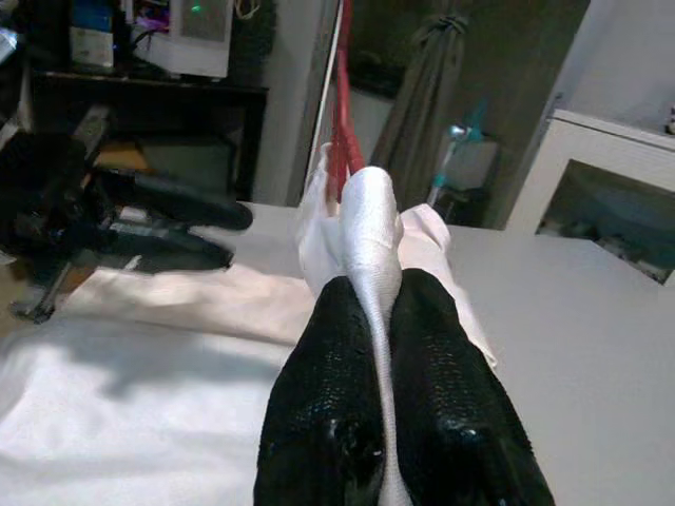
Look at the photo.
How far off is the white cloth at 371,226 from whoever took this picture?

8.8cm

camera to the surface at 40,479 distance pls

18.5cm

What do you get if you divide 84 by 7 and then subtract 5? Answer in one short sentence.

The result is 7.

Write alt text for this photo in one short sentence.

A black robot gripper pinches white fabric above a pale table, with a second gripper at the left.

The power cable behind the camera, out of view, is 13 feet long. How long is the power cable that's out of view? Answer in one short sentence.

The power cable is 13 feet long.

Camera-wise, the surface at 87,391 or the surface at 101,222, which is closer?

The surface at 101,222

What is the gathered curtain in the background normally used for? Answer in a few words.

Blocking light and giving privacy

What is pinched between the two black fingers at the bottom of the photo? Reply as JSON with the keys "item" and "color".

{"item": "cloth", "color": "white"}

